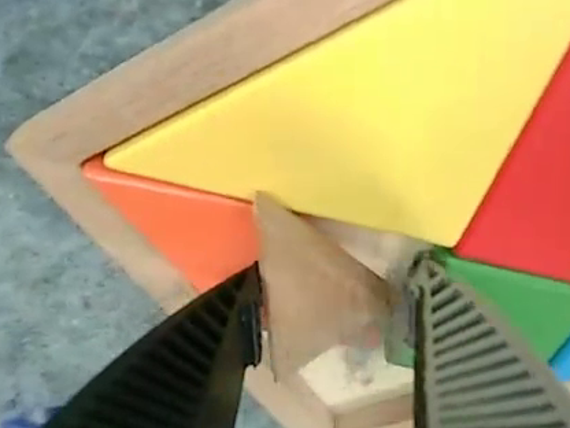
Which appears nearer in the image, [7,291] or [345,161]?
[345,161]

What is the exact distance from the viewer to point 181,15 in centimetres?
10.5

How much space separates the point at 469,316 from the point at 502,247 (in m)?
0.02

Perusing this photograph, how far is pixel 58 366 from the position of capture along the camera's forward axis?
0.17 meters

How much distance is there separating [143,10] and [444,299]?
7.2 cm

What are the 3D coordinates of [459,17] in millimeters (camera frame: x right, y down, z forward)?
(26, -30, 92)

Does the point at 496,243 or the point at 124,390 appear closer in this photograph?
the point at 124,390

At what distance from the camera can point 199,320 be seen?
0.11 m

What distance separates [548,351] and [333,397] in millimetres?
54

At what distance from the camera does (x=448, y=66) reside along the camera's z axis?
0.10 meters

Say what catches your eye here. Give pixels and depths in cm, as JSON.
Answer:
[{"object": "brown triangle", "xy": [314, 307], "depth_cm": 12.4}, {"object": "tray", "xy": [265, 30], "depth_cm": 9.6}]

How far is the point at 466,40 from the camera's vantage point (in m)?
0.10

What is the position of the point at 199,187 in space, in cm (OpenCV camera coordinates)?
(-1.6, -0.5, 11.7)

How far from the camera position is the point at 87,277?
0.15 metres

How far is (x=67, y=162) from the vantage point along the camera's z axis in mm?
116

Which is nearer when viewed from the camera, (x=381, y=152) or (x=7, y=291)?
(x=381, y=152)

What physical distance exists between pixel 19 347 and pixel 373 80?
121 millimetres

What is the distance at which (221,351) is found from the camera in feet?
0.35
